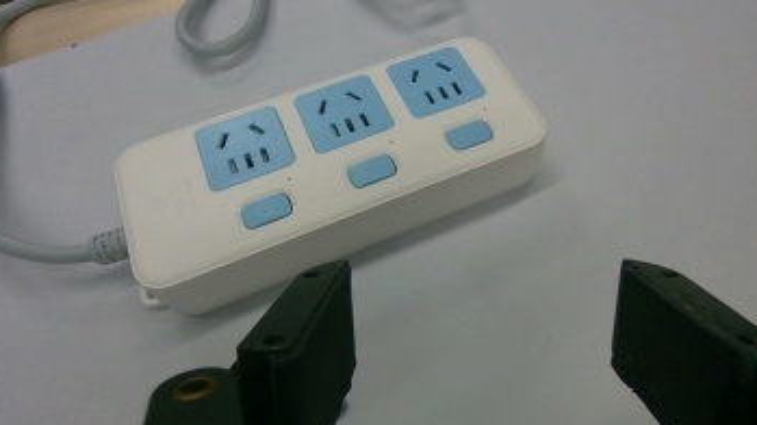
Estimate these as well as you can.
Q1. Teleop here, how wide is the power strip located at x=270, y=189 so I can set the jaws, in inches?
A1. Something like 2.9 inches.

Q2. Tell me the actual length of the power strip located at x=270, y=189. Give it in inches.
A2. around 6.5 inches

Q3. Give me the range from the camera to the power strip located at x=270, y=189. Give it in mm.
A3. Around 179 millimeters.

